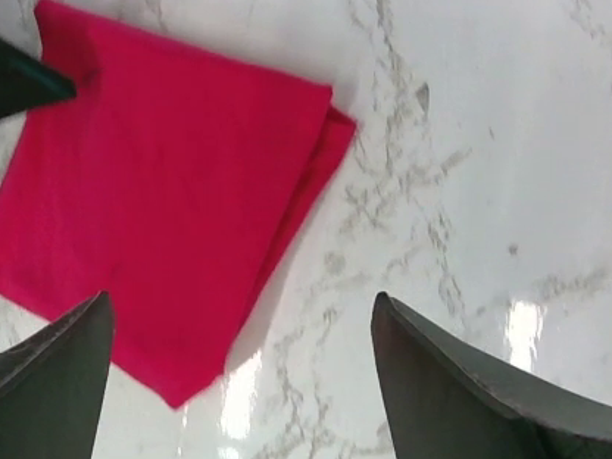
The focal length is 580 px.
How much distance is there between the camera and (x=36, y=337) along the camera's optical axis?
11.1 centimetres

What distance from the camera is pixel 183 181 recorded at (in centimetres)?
35.1

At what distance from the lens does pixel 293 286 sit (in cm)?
35.0

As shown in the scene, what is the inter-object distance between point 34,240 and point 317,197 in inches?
7.85

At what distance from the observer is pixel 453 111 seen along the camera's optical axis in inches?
12.71

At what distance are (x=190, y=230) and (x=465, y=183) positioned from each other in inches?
6.40

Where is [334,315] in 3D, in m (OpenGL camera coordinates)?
(0.016, -0.051, -0.344)

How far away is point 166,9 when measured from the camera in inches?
14.46

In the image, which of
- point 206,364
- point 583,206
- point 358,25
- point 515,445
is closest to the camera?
point 515,445

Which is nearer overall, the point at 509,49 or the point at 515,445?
the point at 515,445

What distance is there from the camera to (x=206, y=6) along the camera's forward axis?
1.179 feet

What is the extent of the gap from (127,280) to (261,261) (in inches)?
3.64

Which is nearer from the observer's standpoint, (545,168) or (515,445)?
(515,445)

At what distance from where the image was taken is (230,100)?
0.341 metres

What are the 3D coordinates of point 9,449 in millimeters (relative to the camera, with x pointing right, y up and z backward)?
(-44, -33, -81)

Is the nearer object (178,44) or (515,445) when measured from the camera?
(515,445)

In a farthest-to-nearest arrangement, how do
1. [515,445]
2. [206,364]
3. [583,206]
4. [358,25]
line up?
[206,364], [358,25], [583,206], [515,445]

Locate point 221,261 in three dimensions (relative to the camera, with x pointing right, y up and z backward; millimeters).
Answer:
(-52, -19, -349)

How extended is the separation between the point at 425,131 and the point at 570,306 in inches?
4.66

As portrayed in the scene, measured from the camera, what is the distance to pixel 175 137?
0.350 meters

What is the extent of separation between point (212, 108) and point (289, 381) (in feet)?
0.567

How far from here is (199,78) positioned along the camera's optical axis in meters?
0.344

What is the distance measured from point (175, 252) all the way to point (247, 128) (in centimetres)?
8.9
